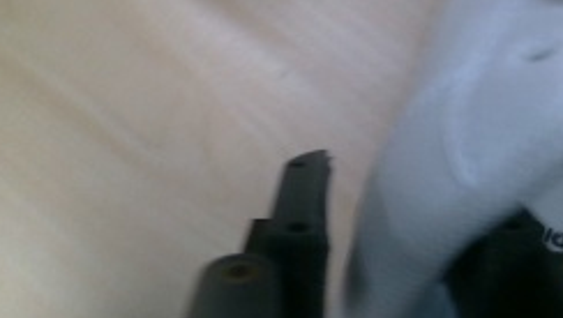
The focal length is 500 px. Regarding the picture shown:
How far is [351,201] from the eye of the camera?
16.7cm

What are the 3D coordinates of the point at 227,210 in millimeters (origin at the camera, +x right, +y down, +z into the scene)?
(-18, 18, 176)

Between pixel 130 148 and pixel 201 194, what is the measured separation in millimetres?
31

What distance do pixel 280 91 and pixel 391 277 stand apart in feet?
0.330

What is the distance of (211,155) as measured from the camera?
0.584 feet

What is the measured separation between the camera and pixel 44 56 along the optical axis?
0.633 ft

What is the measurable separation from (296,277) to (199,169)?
10.6 cm

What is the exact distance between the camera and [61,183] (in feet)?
0.619

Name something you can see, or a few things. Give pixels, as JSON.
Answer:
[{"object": "shoe", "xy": [543, 81]}]

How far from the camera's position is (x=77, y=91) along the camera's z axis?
0.622 ft

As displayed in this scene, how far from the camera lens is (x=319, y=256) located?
77mm

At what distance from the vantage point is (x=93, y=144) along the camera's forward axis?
0.614 feet

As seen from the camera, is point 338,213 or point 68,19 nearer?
point 338,213

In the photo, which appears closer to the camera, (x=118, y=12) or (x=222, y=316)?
(x=222, y=316)

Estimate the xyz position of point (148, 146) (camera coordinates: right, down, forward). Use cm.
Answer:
(-4.6, -0.4, 18.3)

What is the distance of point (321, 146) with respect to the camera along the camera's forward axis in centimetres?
17.0

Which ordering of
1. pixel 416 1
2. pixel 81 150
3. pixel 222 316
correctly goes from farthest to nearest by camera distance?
pixel 81 150
pixel 416 1
pixel 222 316
